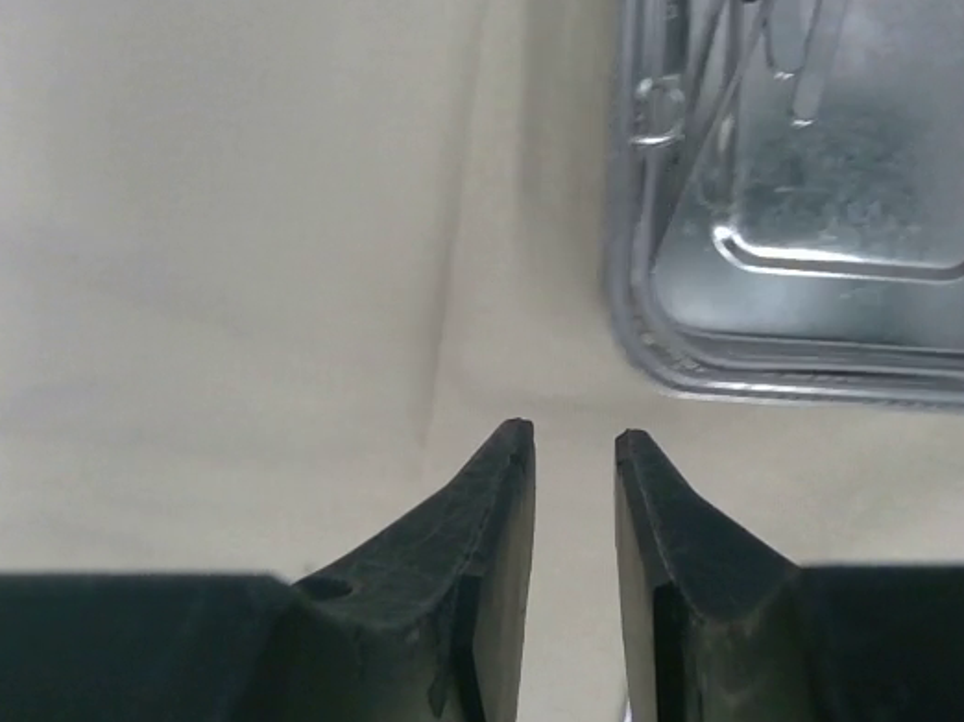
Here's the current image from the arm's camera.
* **distance, fingertips to the beige cloth near (x=207, y=122):** 184 millimetres
